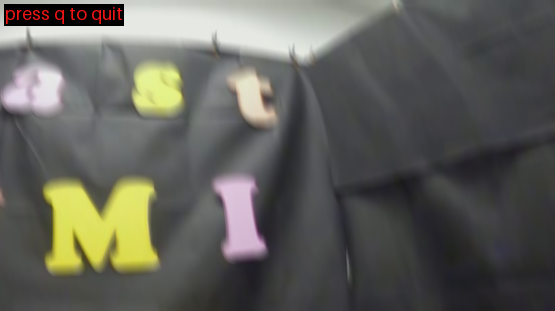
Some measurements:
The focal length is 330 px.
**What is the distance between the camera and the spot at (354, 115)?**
118.5 centimetres

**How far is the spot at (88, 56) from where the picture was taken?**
104.1 centimetres

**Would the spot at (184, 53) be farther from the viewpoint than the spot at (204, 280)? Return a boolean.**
true

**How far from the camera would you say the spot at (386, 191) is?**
103.2 centimetres

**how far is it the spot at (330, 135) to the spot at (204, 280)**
76.5 centimetres

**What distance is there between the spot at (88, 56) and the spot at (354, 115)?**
100.3 centimetres

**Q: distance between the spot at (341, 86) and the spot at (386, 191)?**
49.0 centimetres

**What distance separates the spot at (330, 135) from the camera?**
127.5 centimetres

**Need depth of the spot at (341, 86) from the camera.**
125.2 centimetres

